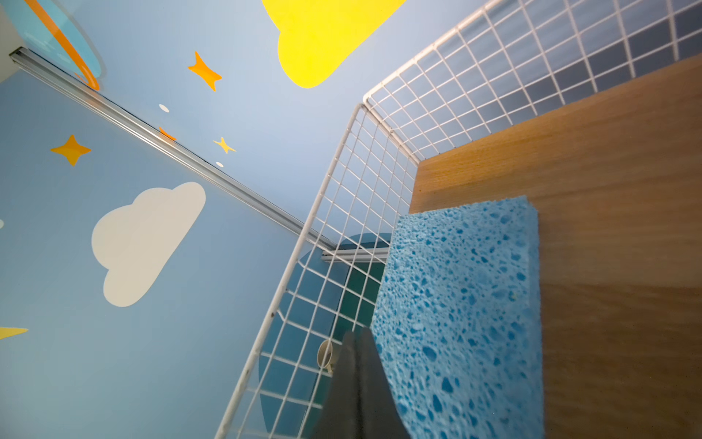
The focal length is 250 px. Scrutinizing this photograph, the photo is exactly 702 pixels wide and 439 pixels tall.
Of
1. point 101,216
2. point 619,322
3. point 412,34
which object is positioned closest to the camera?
point 619,322

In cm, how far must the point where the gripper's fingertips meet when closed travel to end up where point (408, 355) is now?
3.6

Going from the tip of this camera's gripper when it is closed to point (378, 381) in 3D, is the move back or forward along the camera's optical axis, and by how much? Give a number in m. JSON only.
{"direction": "back", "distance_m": 0.031}

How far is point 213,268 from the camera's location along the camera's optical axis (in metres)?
0.68

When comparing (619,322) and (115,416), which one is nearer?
(619,322)

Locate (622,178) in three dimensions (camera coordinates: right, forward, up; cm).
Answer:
(11.2, 10.2, 0.8)

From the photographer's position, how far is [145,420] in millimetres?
554

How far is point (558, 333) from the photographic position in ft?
0.30

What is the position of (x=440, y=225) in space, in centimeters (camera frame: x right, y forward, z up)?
(4.9, 13.9, -1.3)

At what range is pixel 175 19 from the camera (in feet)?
1.06

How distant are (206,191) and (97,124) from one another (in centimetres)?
26.3

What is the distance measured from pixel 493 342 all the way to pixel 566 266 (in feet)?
0.14

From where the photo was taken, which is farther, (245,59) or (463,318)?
(245,59)

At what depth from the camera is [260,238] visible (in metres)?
0.77

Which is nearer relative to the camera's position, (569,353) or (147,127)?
(569,353)

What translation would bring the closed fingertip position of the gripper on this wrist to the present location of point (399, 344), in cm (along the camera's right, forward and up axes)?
(2.3, 2.4, -1.5)

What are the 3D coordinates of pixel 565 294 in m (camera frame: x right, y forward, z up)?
(0.084, 0.097, -0.035)

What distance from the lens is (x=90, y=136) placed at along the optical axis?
22.24 inches

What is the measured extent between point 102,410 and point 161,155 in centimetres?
53.9

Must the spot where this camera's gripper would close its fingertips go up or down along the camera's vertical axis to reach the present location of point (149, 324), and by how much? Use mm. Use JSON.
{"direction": "down", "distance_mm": 224}

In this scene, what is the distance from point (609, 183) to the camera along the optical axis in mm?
104

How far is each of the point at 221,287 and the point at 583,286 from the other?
0.77 m

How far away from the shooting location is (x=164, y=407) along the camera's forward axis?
0.58 metres

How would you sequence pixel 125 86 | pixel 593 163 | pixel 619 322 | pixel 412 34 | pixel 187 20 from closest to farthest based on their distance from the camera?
pixel 619 322
pixel 593 163
pixel 412 34
pixel 187 20
pixel 125 86

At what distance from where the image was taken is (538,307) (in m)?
0.10

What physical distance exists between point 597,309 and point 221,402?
0.84 metres

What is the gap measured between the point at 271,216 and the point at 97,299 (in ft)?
1.38
